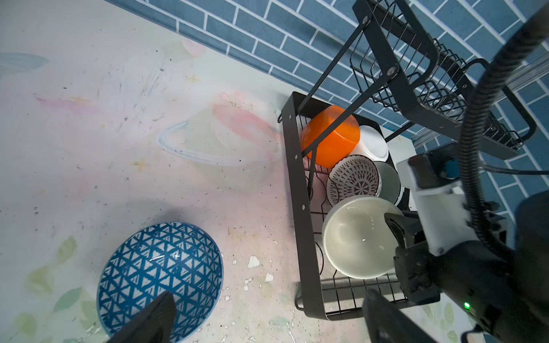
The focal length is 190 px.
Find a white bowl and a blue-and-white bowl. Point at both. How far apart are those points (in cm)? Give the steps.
White bowl: pixel (359, 241), depth: about 26.6 cm
Blue-and-white bowl: pixel (168, 257), depth: about 25.0 cm
Offset in the image plane: about 25.5 cm
Depth offset = 26.6 - 25.0 = 1.6 cm
Distance = sqrt(offset in the image plane^2 + depth offset^2) = sqrt(25.5^2 + 1.6^2) = 25.6 cm
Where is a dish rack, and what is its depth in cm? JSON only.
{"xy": [403, 79], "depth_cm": 19.8}
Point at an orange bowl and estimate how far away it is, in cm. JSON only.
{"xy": [338, 144], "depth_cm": 38.3}
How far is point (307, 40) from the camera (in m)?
0.480
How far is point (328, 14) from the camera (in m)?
0.432
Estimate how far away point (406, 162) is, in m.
0.167
